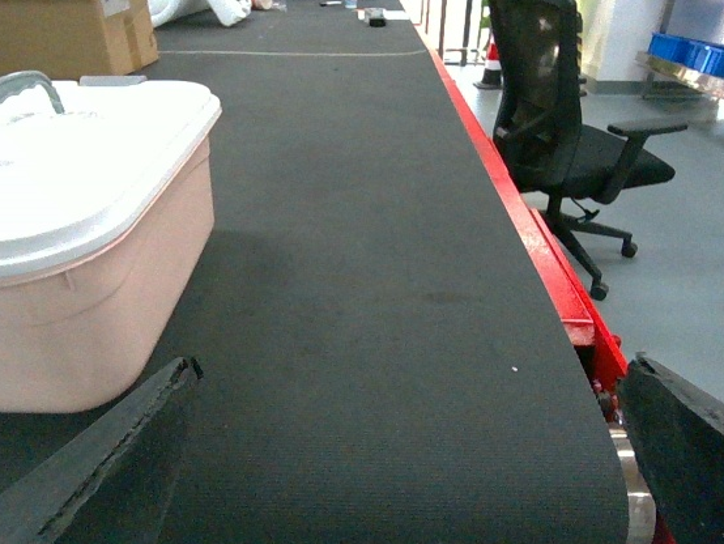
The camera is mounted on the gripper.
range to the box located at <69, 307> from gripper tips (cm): 26
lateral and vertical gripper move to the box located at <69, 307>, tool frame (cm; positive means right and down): (-17, 10)
